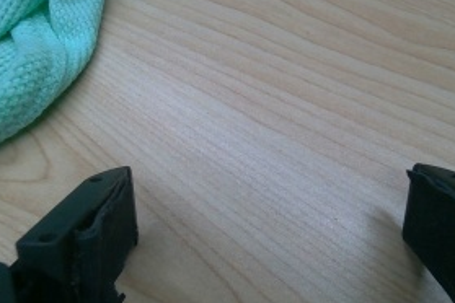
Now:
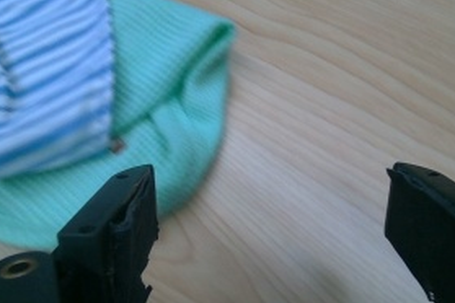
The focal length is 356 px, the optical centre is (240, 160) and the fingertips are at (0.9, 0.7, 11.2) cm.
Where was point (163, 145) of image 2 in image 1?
[22, 62]
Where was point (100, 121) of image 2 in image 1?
out of view
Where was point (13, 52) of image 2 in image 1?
out of view
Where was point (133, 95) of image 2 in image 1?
out of view
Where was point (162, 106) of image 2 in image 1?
[23, 23]
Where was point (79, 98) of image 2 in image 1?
out of view
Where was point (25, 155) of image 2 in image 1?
out of view
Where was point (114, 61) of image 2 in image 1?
out of view
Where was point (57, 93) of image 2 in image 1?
out of view
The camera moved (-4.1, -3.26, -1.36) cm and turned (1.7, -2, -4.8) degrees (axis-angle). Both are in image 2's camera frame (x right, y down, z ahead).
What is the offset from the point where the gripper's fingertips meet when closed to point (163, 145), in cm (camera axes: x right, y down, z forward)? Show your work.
Same point in image 1: (22, 62)
Lens distortion: small
Corrected for the turn = (22, 62) rotated by (-1.7, 2, 4.8) degrees = (49, 58)
Disparity in x = 49 - 163 = -114 px
Pixels from centre = 49 - 240 = -191 px
Depth = (focal length × move right - pixels from centre × move ahead) / disparity = (356 × (-4.1) - (-191) × (-1.36)) / (-114) = (-1459.6 - 259.76) / (-114) = -1719.36 / (-114) = 15.1 cm
Right of the camera = (x - centre x) × depth / focal length = (163 - 240) × 15.1 / 356 = -3.3 cm
Down from the camera = (y - centre y) × depth / focal length = (145 - 160) × 15.1 / 356 = -0.6 cm
Offset = (right, down, depth) - fingertips = (-3.3, -0.6, 15.1) - (0.9, 0.7, 11.2) = (-4.2, -1.3, 3.9) cm
If I closed now, would that point be between the fingertips? no
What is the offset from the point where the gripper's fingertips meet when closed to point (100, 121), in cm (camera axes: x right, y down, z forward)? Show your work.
Same point in image 1: out of view, so can't triangulate
Depth ≈ 14.2 cm
Right of the camera = (x - centre x) × depth / focal length = (100 - 240) × 14.2 / 356 = -5.6 cm
Down from the camera = (y - centre y) × depth / focal length = (121 - 160) × 14.2 / 356 = -1.6 cm
Offset = (right, down, depth) - fingertips = (-5.6, -1.6, 14.2) - (0.9, 0.7, 11.2) = (-6.5, -2.3, 3.0) cm
If I closed now, would that point be between the fingertips? no
